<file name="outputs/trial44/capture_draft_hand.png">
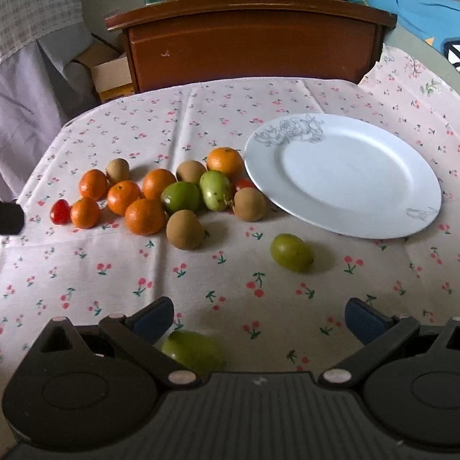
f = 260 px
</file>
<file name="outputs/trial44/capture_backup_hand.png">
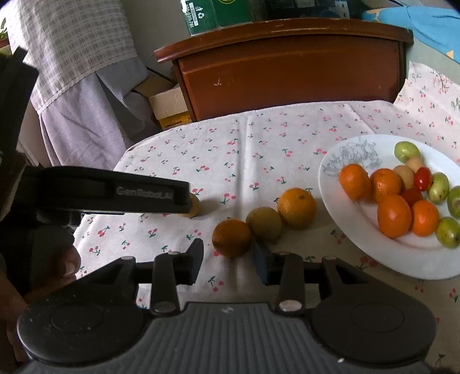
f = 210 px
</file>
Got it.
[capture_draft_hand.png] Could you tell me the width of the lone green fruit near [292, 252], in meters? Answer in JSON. {"estimate_m": 0.032}
